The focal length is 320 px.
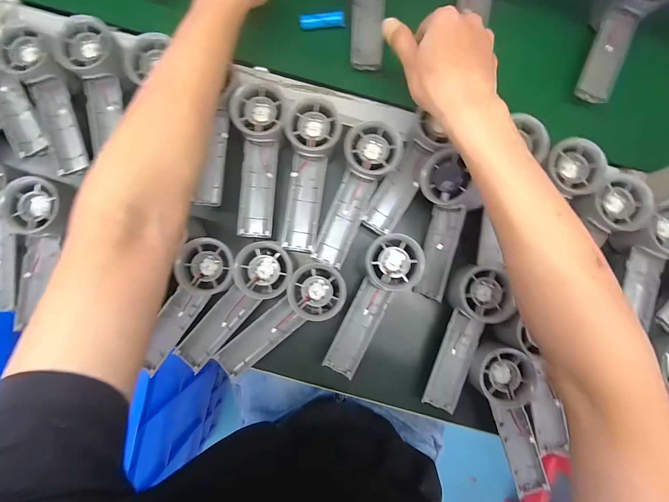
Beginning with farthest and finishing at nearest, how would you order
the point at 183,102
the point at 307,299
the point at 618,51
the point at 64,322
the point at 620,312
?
the point at 618,51 → the point at 307,299 → the point at 183,102 → the point at 620,312 → the point at 64,322

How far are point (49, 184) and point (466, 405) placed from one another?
19.42 inches

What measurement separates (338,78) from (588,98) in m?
0.32

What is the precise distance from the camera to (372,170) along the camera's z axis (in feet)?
1.10

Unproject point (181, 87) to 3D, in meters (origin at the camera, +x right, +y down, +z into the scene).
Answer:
(-0.119, -0.128, 0.250)

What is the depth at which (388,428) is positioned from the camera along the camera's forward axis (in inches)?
19.66

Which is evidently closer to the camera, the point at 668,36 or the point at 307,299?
the point at 307,299

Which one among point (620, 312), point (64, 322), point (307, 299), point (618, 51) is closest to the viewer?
point (64, 322)

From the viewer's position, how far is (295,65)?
0.46 m

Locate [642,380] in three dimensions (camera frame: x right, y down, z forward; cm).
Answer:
(20.1, 8.4, 20.9)

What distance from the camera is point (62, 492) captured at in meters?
0.16

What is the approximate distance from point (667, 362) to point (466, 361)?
0.20m

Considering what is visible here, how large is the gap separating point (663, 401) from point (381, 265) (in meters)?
0.22

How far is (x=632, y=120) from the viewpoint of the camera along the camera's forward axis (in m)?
0.45

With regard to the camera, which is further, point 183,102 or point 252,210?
point 252,210

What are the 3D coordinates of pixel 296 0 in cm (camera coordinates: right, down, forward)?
(-5.0, -33.4, 42.6)

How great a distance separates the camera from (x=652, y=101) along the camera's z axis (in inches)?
16.94

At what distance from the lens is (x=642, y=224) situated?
329mm

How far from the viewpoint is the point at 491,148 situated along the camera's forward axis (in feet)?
0.80

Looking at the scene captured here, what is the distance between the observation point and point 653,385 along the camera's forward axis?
210 mm

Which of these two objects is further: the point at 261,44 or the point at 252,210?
the point at 261,44

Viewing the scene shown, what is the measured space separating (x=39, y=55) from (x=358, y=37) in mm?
343

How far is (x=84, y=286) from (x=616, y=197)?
47.5cm
